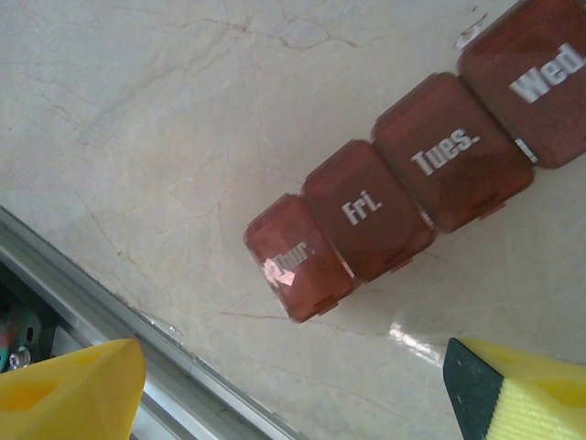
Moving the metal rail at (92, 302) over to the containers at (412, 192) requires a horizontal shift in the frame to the right.
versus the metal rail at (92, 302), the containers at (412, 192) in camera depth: closer
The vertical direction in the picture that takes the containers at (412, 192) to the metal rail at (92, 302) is down.
